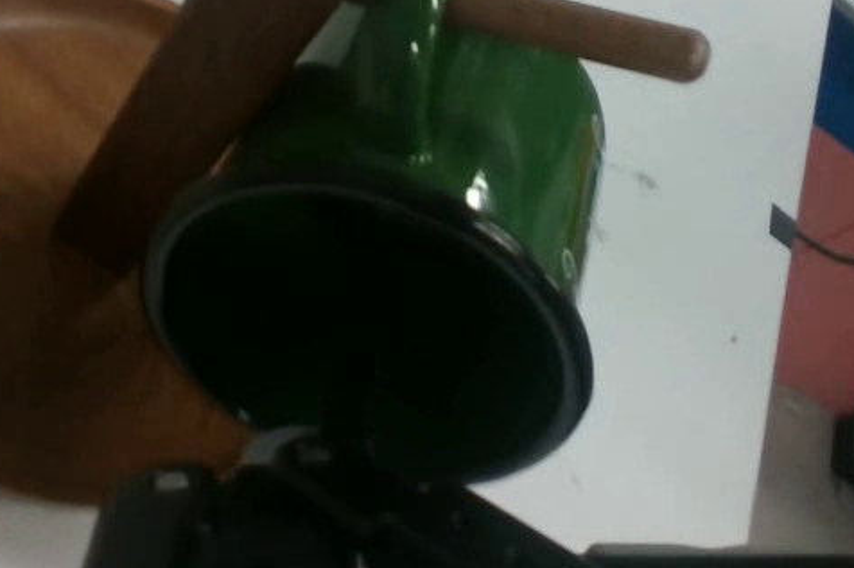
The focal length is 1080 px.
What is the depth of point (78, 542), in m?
0.26
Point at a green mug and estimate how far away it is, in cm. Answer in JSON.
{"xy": [366, 284], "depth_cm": 25.7}
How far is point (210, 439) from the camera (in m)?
0.28
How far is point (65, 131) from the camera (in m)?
0.30
